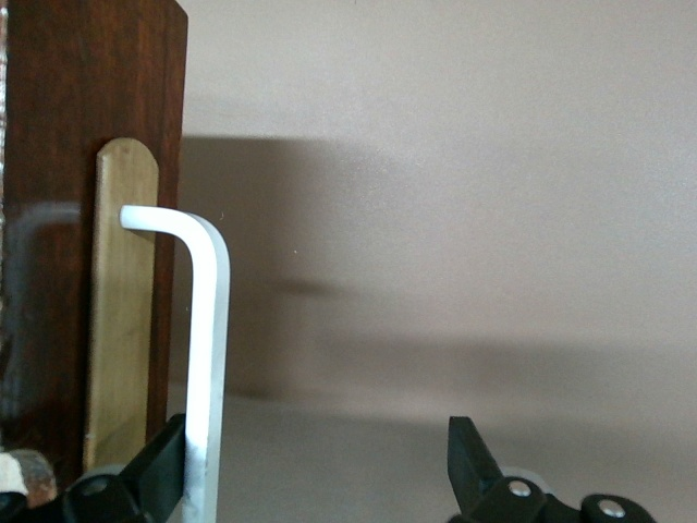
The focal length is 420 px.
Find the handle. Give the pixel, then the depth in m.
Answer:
(207, 359), 0.129 m

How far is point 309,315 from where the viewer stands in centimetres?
27.6

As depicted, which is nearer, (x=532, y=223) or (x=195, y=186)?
(x=532, y=223)

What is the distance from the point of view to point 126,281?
0.145 meters

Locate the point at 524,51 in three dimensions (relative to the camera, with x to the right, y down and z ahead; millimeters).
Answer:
(103, -128, 250)

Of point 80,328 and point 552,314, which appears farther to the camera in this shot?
point 552,314

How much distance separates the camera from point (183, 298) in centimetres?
28.5

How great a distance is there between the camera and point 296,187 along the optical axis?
0.896 feet

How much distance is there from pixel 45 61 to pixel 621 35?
0.283m

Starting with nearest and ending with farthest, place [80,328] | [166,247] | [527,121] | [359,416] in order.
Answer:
1. [80,328]
2. [166,247]
3. [527,121]
4. [359,416]

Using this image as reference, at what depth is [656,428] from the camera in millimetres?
250

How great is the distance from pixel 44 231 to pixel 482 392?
0.786ft

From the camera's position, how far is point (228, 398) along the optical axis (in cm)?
28.7

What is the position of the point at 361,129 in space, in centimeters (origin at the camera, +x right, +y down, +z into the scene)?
(0.6, -8.6, 26.6)

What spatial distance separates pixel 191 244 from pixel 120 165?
40 millimetres

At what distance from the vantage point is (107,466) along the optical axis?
0.135m

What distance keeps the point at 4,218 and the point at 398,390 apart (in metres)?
0.221

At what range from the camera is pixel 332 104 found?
26.7 centimetres
